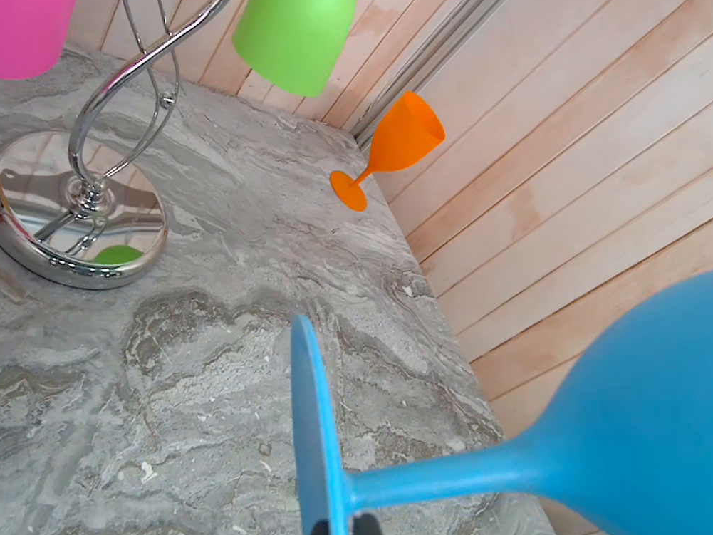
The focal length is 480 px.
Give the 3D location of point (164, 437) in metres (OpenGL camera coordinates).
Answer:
(-0.149, -0.123, -0.366)

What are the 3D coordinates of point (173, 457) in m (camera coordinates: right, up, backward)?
(-0.141, -0.136, -0.361)

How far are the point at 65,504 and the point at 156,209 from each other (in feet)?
0.80

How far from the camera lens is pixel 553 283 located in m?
0.75

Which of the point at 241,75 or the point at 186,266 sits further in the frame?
the point at 241,75

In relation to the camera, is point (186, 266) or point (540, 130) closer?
point (186, 266)

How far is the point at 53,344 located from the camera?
34.5 centimetres

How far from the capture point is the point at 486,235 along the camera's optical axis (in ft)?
2.65

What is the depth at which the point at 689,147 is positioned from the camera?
64.2 centimetres

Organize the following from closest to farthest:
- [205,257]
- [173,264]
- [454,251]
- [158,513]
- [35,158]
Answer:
[158,513] < [35,158] < [173,264] < [205,257] < [454,251]

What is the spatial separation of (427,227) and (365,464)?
0.48 meters

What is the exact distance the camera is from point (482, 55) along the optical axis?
0.81 m

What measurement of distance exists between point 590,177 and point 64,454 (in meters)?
0.71

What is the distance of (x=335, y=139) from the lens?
838 mm

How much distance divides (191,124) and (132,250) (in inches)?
9.16

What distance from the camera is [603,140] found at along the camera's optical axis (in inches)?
27.67

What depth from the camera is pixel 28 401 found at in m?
0.32
